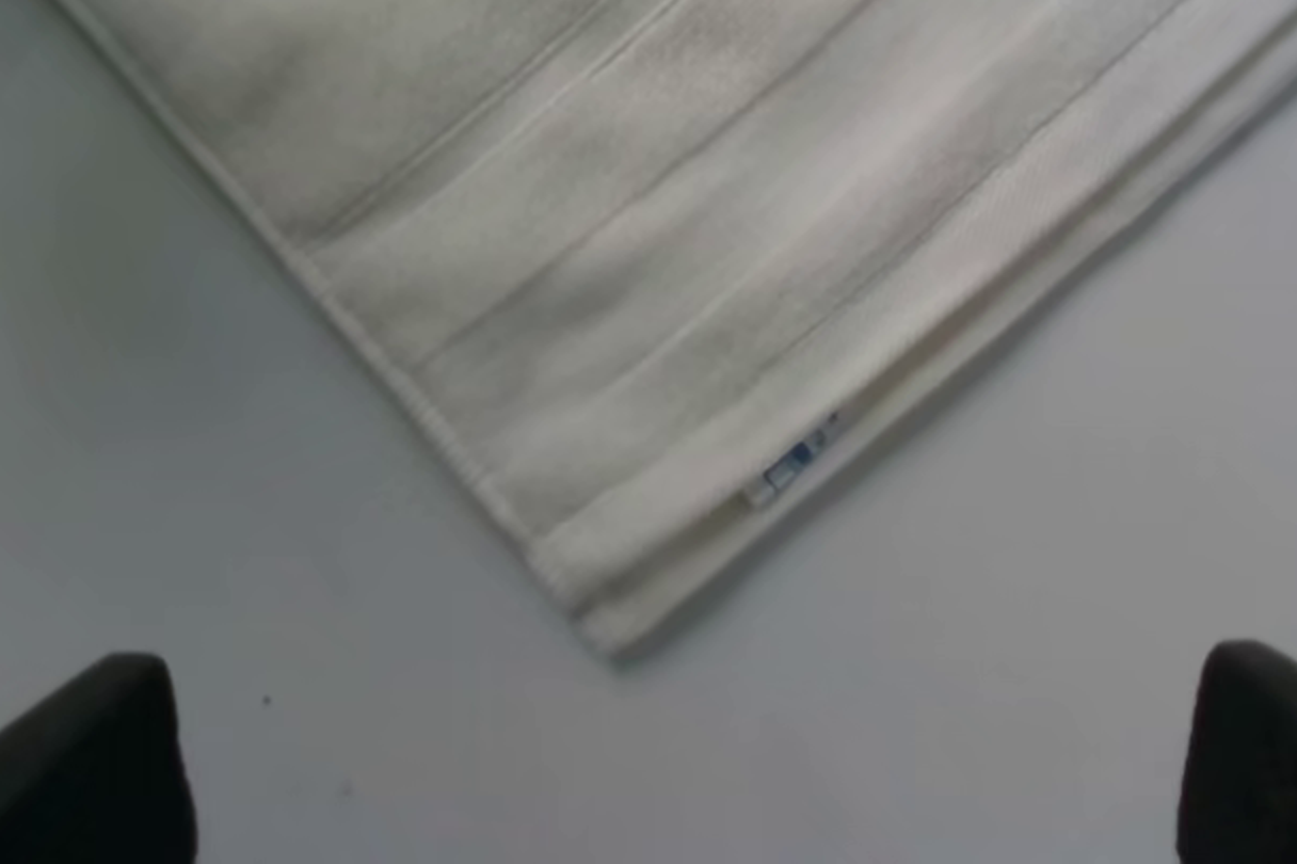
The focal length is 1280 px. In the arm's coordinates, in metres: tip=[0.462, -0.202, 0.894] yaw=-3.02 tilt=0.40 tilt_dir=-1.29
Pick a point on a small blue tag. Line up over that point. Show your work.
Small blue tag: pixel (790, 468)
Going straight down, the gripper lands at: (708, 504)
Offset right in the picture ≈ 0.018 m
Offset up in the picture ≈ 0.008 m
Picture right, in the arm's axes = (cos(yaw), sin(yaw)) = (cos(-3.02), sin(-3.02)) = (-0.993, -0.121)
Picture up, in the arm's axes = (-sin(yaw), cos(yaw)) = (0.121, -0.993)
Move = offset right × picture right + offset up × picture up = 0.018 × (-0.993, -0.121) + 0.008 × (0.121, -0.993) = (-0.017, -0.010) m
Goal = tip + move = (0.462, -0.202) + (-0.017, -0.010) = (0.445, -0.212) m
Distance to move = √((-0.017)² + (-0.010)²) = 0.01972 m
Lined up before the move (within 0.02 m)? 0.01972 < 0.02, so yes
